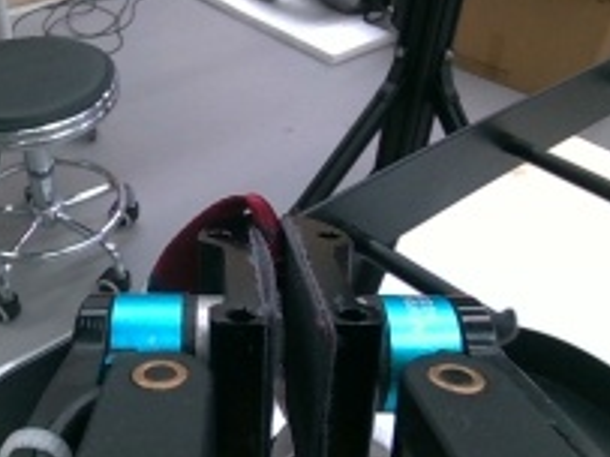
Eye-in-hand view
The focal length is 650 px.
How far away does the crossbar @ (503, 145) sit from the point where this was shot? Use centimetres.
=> Estimated at 18.8 centimetres.
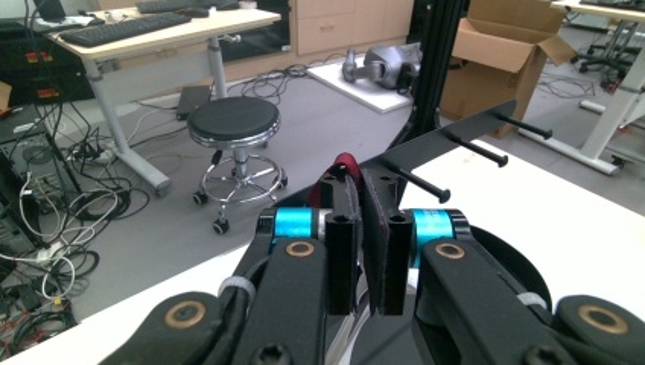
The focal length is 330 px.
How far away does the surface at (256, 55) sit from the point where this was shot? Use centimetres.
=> Estimated at 257.7 centimetres.
